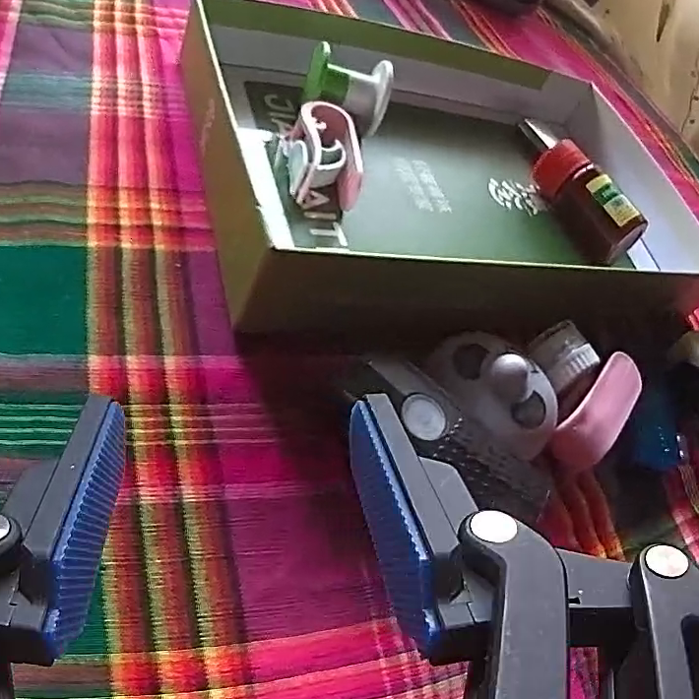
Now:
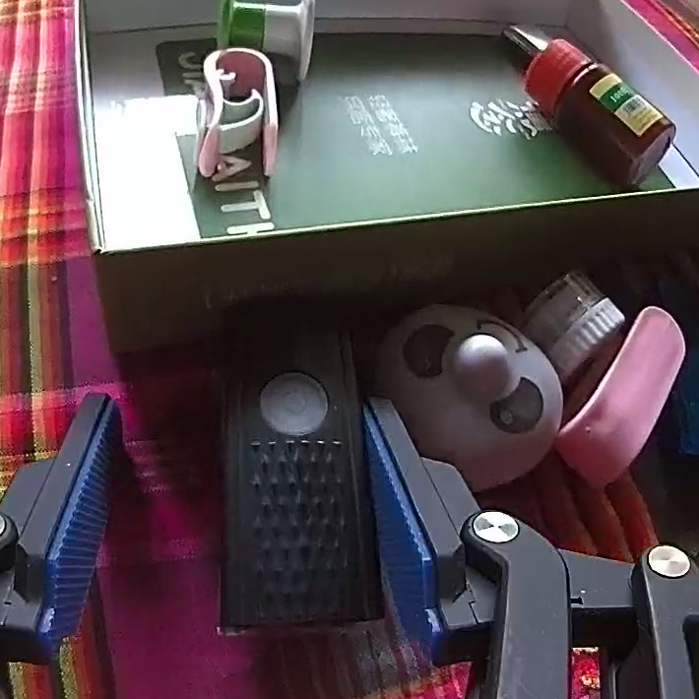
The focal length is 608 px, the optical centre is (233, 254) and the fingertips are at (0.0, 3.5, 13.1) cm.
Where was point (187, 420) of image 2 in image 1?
[295, 392]
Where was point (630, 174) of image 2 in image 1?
[608, 255]
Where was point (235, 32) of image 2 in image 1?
[325, 89]
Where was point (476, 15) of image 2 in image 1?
[498, 105]
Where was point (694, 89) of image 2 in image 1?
[665, 194]
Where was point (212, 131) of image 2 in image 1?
[311, 169]
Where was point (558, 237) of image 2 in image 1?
[552, 292]
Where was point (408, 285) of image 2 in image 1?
[454, 312]
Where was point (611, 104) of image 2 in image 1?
[602, 199]
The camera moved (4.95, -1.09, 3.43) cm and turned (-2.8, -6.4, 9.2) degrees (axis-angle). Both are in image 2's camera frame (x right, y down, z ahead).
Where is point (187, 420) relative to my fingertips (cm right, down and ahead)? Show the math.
Same point in image 1: (295, 392)
Lens distortion: small
With the camera's turn undone = (295, 392) rotated by (2.8, 6.4, -9.2) degrees = (383, 346)
Parallax in x = 383 − 187 = 196 px
Pixels from centre = 383 − 233 = 150 px
Depth = (focal length × move right − pixels from centre × move ahead) / parallax = (608 × 4.95 − 150 × 3.43) / 196 = (3009.6 − 514.5) / 196 = 2495.1 / 196 = 12.7 cm
Right of the camera = (x − centre x) × depth / focal length = (187 − 233) × 12.7 / 608 = -1.0 cm
Down from the camera = (y − centre y) × depth / focal length = (420 − 254) × 12.7 / 608 = 3.5 cm
Offset = (right, down, depth) − fingertips = (-1.0, 3.5, 12.7) − (0.0, 3.5, 13.1) = (-1.0, 0.0, -0.4) cm
Would the fingertips close on that exact spot? yes
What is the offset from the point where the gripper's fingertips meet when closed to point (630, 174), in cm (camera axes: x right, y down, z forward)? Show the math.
Same point in image 1: (608, 255)
Lens distortion: too large to triangulate
Depth by eye ≈ 17.5 cm
Right of the camera ≈ 13.6 cm
Down from the camera ≈ -2.7 cm
Offset = (right, down, depth) − fingertips = (13.6, -2.7, 17.5) − (0.0, 3.5, 13.1) = (13.6, -6.2, 4.4) cm
Would the fingertips close on that exact spot? no
